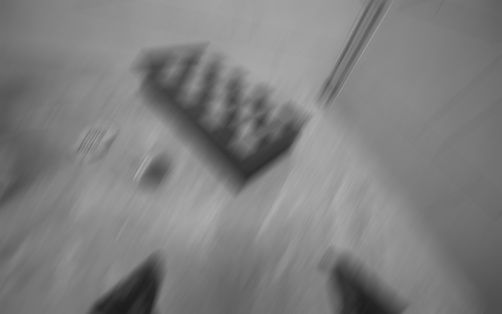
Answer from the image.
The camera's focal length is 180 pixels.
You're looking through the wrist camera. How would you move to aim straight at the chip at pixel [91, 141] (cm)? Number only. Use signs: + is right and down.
(-17.5, -2.1)

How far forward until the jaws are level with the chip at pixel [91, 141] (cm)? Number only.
14.2

